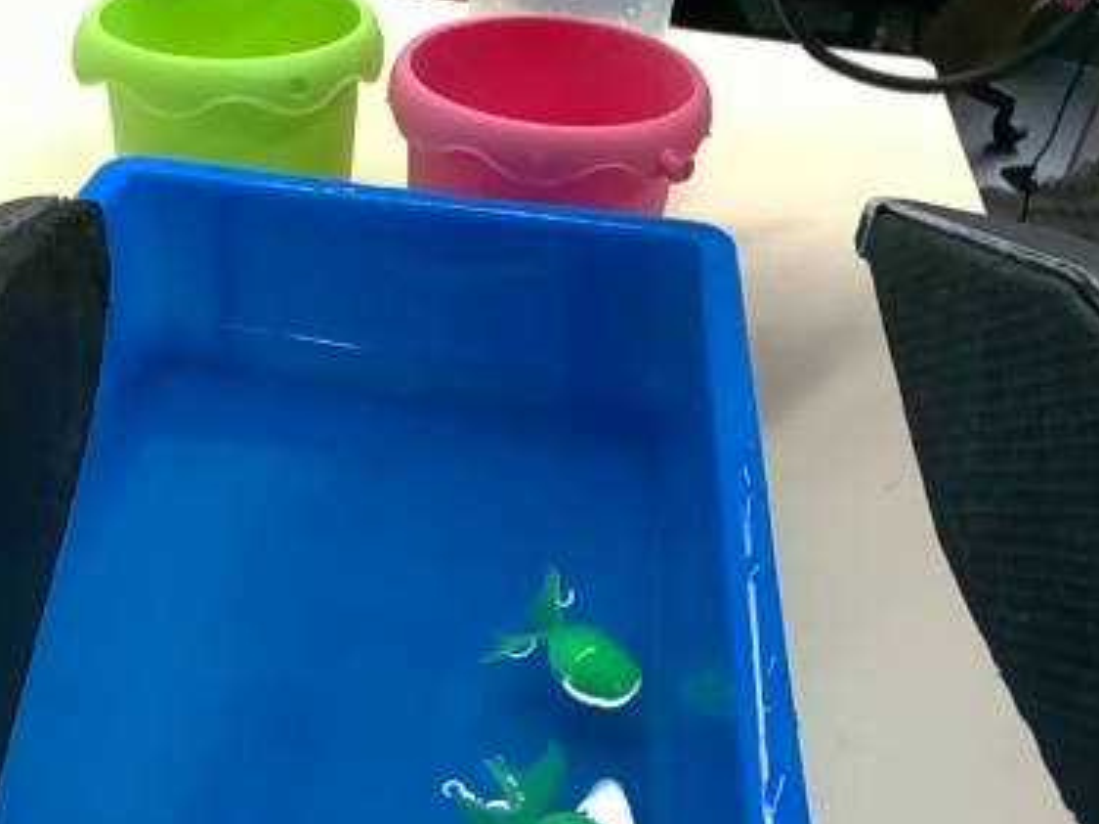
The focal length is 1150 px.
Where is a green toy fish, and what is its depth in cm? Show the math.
Position in the image: (593, 667)
Edges: (533, 624), (633, 696)
Apparent size = √((633 − 533)² + (696 − 624)²) = 123 px
Physical size ≈ 2.9 cm
Depth = focal length × physical size / apparent size = 1150 × 2.9 / 123 = 27.1 cm
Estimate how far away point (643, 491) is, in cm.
31.2
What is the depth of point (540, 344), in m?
0.333
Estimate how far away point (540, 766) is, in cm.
23.5
